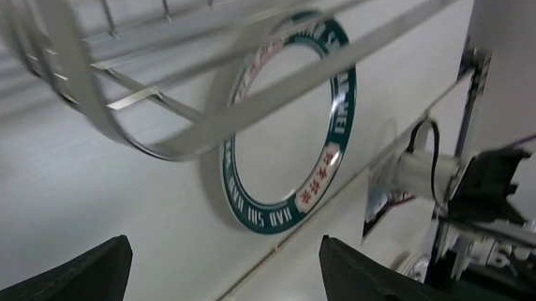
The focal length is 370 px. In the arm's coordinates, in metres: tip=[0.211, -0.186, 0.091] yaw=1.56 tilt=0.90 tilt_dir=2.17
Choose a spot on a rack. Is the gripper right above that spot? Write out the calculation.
Rack: at (60, 52)
Where the gripper would land: (113, 190)
Offset right in the image ≈ -0.058 m
Offset up in the image ≈ 0.074 m
Image right, in the arm's axes = (cos(yaw), sin(yaw)) = (cos(1.56), sin(1.56)) = (0.011, 1.000)
Image up, in the arm's axes = (-sin(yaw), cos(yaw)) = (-1.000, 0.011)
Move = offset right · image right + offset up · image up = -0.058 · (0.011, 1.000) + 0.074 · (-1.000, 0.011) = (-0.075, -0.057) m
Target = tip + move = (0.211, -0.186) + (-0.075, -0.057) = (0.136, -0.243) m
Length of the move = √((-0.075)² + (-0.057)²) = 0.094 m
Lined up (within 0.02 m)? 0.094 ≥ 0.02, so no
